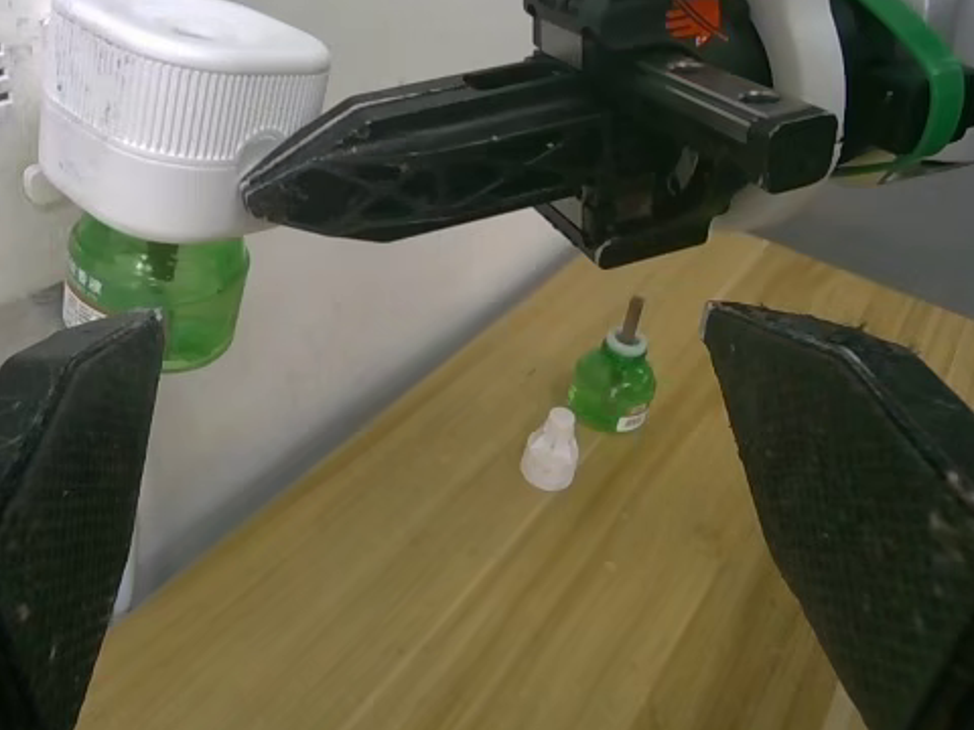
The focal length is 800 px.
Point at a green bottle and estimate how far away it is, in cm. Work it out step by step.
Pixel: (118, 274)
Edge pixels: (68, 283), (239, 310)
Apparent span = sqrt((239 - 68)^2 + (310 - 283)^2) = 173 px
Actual span ≈ 3.8 cm
Depth = focal length * actual span / apparent span = 800 * 3.8 / 173 = 17.6 cm
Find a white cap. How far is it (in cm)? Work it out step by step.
Pixel: (550, 457)
Edge pixels: (526, 450), (577, 450)
Apparent span = 577 - 526 = 51 px
Actual span ≈ 2.4 cm
Depth = focal length * actual span / apparent span = 800 * 2.4 / 51 = 37.6 cm
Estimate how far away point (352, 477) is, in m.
0.389
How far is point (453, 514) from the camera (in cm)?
37.3
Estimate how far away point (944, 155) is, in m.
0.165
